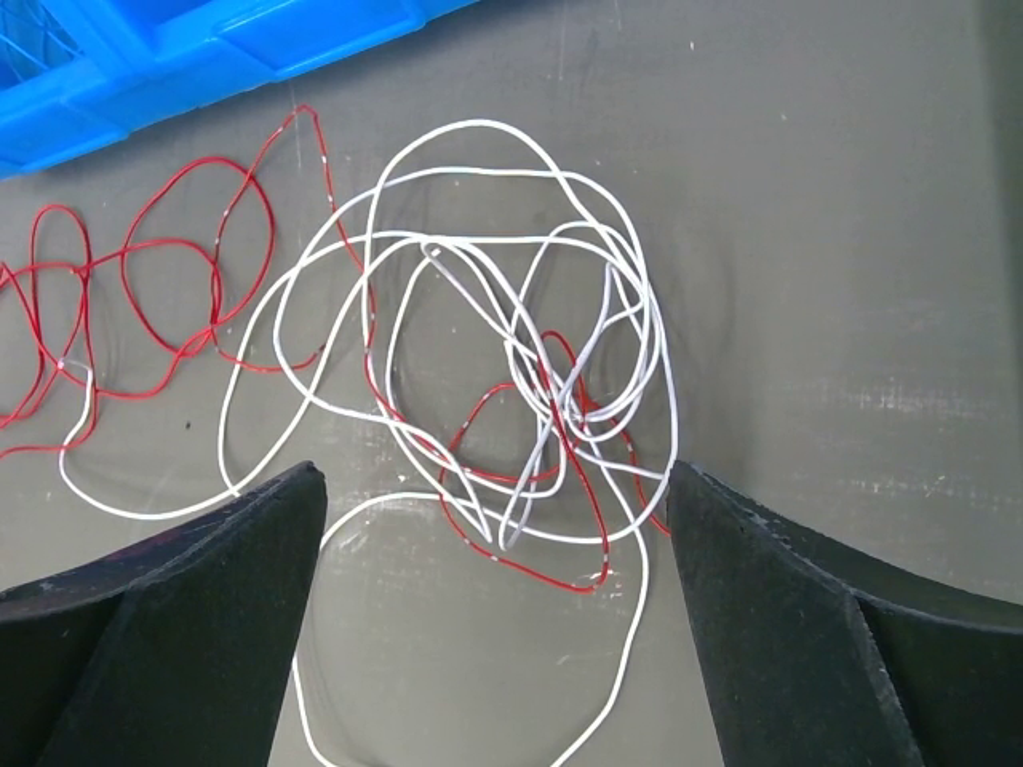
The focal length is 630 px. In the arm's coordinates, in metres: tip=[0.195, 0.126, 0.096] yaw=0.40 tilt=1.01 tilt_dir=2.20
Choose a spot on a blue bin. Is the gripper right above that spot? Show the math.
Blue bin: pixel (93, 71)
Spot straight below the gripper: (580, 465)
Offset right in the image ≈ -0.182 m
Offset up in the image ≈ 0.155 m
Image right, in the arm's axes = (cos(yaw), sin(yaw)) = (cos(0.40), sin(0.40)) = (0.921, 0.389)
Image up, in the arm's axes = (-sin(yaw), cos(yaw)) = (-0.389, 0.921)
Move = offset right × image right + offset up × image up = -0.182 × (0.921, 0.389) + 0.155 × (-0.389, 0.921) = (-0.228, 0.072) m
New position = tip + move = (0.195, 0.126) + (-0.228, 0.072) = (-0.033, 0.198) m
Length of the move = √((-0.228)² + 0.072²) = 0.239 m
Lined up (within 0.02 m)? 0.239 ≥ 0.02, so no
